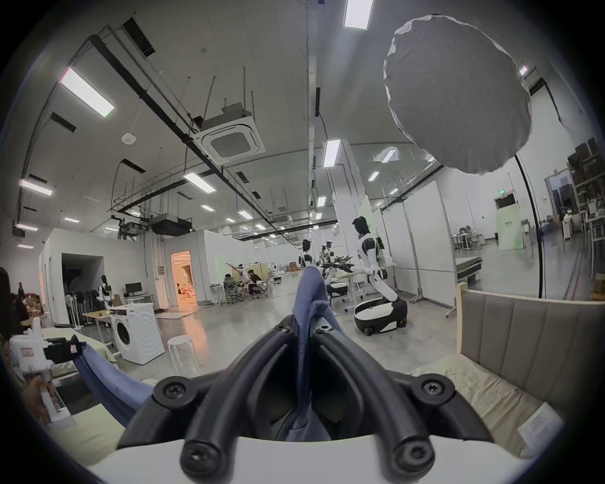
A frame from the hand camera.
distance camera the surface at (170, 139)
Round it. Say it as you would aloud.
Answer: Three hundred ninety centimetres
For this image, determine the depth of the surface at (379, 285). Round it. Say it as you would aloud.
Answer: Two hundred eighteen centimetres
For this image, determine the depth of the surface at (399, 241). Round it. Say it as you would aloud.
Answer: Three hundred thirty-one centimetres
